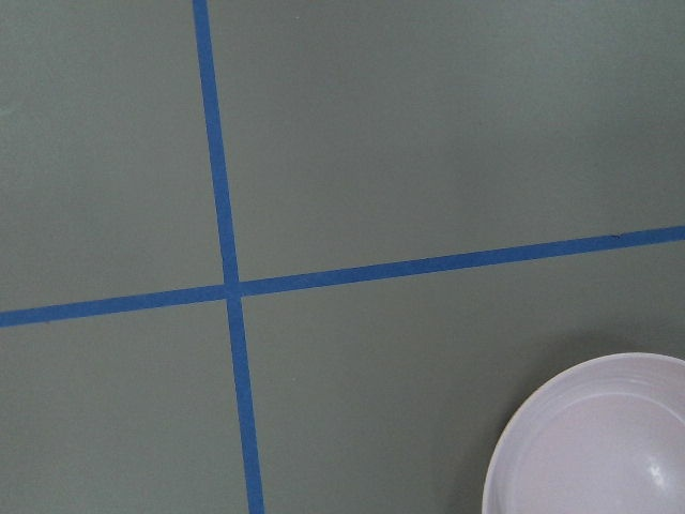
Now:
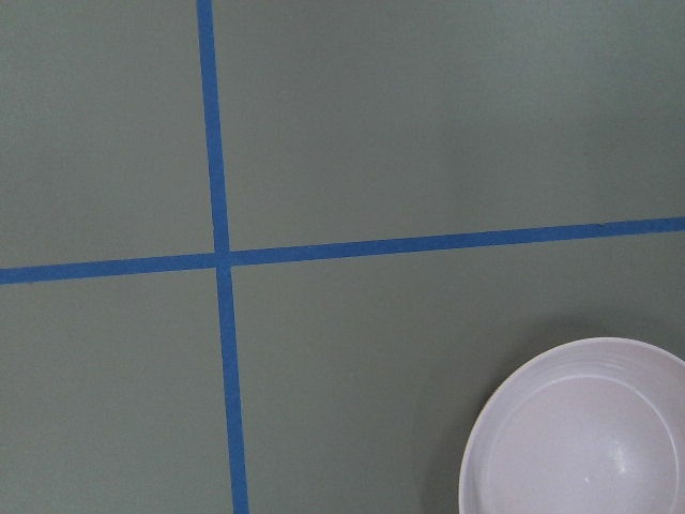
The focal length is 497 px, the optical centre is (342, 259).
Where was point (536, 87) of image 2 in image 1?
[540, 100]
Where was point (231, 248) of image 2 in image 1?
[240, 279]
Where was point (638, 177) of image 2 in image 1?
[652, 184]
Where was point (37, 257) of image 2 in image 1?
[52, 297]
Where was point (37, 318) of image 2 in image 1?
[54, 357]
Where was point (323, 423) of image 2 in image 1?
[340, 452]
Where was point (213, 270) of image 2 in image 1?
[223, 302]
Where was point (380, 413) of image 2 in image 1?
[398, 440]
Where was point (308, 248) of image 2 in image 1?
[317, 275]
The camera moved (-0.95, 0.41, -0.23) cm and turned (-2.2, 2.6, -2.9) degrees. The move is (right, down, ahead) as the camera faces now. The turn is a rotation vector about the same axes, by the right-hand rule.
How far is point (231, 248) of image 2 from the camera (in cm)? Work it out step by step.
Same point in image 1: (240, 279)
Lens distortion: small
Without the rotation = (240, 279) rotated by (2.2, -2.6, 2.9) degrees = (216, 254)
Parallax in x = 216 - 231 = -15 px
Pixels from centre = 216 - 342 = -126 px
Depth = (focal length * move right - pixels from centre * move ahead) / parallax = (497 * (-0.95) - (-126) * (-0.23)) / (-15) = (-472.15 - 28.98) / (-15) = -501.13 / (-15) = 33.4 cm
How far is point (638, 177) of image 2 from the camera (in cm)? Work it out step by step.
Same point in image 1: (652, 184)
Lens distortion: small
Without the rotation = (652, 184) rotated by (2.2, -2.6, 2.9) degrees = (627, 182)
Parallax in x = 627 - 638 = -11 px
Pixels from centre = 627 - 342 = 285 px
Depth = (focal length * move right - pixels from centre * move ahead) / parallax = (497 * (-0.95) - 285 * (-0.23)) / (-11) = (-472.15 - (-65.55)) / (-11) = -406.6 / (-11) = 37.0 cm
